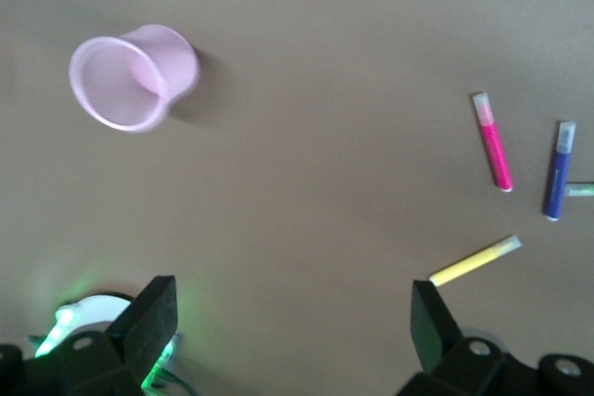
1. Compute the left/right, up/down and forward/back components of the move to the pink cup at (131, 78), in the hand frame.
8.1 inches to the left / 4.8 inches up / 11.9 inches forward.
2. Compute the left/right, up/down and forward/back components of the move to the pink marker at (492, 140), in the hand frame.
8.3 inches to the right / 2.0 inches up / 11.8 inches forward.
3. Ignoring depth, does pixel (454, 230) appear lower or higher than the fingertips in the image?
Higher.
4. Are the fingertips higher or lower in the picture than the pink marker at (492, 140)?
Lower.
